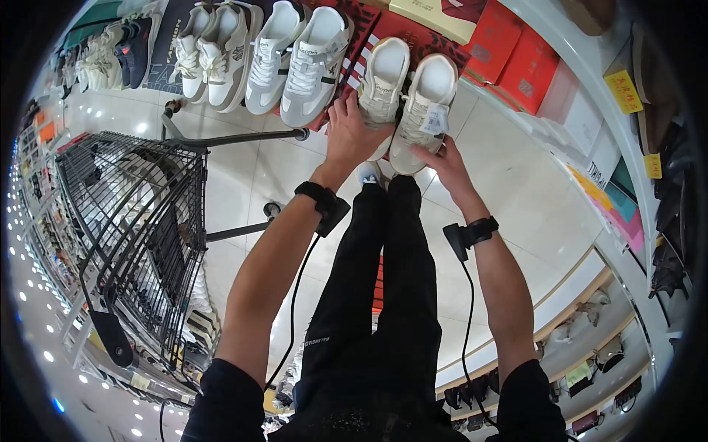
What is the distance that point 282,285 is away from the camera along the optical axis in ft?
0.957

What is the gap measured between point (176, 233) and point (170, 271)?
10.3cm

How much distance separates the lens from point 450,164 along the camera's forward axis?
1.216ft

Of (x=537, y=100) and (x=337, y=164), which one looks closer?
(x=337, y=164)

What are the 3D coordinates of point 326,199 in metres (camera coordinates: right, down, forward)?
(-0.038, -0.029, 0.320)

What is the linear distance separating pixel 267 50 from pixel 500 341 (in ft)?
2.030

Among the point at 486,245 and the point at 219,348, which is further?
the point at 486,245

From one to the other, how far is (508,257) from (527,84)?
56.5 cm

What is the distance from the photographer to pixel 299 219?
0.971ft

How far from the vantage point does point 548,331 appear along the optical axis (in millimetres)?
1668

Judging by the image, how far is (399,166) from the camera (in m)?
0.439

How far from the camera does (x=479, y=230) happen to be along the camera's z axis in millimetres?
336

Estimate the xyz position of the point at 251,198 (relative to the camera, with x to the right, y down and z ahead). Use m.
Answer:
(-0.562, -0.118, 1.160)

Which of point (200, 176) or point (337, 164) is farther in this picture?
point (200, 176)

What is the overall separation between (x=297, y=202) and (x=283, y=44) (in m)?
0.288

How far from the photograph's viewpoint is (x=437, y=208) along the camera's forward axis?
1053 millimetres

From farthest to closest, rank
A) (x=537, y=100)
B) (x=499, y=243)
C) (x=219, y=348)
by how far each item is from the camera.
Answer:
(x=537, y=100), (x=499, y=243), (x=219, y=348)

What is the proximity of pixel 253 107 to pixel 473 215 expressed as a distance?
469 mm

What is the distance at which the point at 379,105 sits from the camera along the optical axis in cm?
34.8

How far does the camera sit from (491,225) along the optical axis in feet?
1.078

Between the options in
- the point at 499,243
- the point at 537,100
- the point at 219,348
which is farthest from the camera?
the point at 537,100

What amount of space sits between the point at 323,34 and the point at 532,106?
64.6cm

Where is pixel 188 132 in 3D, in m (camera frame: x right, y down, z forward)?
(-0.927, -0.494, 0.958)
